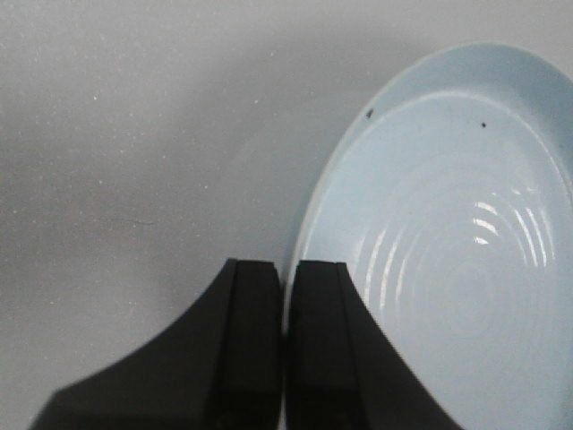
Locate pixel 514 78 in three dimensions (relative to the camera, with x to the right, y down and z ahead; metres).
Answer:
(0.083, -0.043, 0.162)

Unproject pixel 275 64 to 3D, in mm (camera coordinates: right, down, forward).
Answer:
(-5, -52, 175)

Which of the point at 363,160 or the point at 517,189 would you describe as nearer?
the point at 363,160

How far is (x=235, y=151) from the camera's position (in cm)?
17.1

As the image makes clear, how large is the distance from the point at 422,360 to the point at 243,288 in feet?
0.302

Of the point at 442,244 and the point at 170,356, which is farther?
the point at 442,244

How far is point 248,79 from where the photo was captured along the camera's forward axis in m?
0.172

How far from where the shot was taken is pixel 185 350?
2.97 inches

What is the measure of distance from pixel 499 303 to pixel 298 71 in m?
0.122

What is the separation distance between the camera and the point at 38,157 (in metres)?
0.150

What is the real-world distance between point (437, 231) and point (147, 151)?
11.0 cm

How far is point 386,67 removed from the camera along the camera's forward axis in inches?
7.51

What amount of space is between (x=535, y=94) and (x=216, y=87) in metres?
0.122

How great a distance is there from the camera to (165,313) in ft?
0.541

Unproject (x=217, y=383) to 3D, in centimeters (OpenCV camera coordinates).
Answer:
(-1.1, 3.0, 7.0)

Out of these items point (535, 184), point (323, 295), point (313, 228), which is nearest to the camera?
point (323, 295)

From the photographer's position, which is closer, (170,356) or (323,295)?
(170,356)

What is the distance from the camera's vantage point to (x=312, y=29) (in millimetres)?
180

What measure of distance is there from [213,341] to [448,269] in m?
0.113

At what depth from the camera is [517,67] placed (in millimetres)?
158

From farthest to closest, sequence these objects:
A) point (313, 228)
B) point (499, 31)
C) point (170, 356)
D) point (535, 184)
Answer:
1. point (499, 31)
2. point (535, 184)
3. point (313, 228)
4. point (170, 356)

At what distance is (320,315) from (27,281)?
0.366 ft

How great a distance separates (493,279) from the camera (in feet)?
0.572
